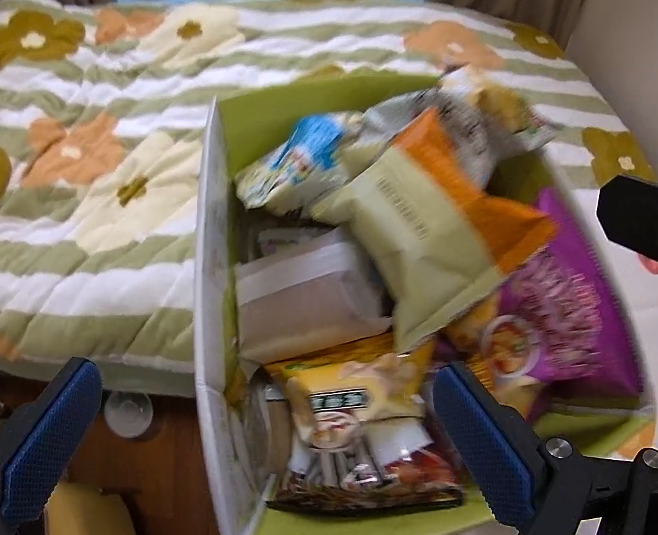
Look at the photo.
point (312, 201) depth (from camera) = 26 cm.
point (49, 39) depth (from camera) = 72 cm.
point (0, 142) depth (from camera) = 58 cm.
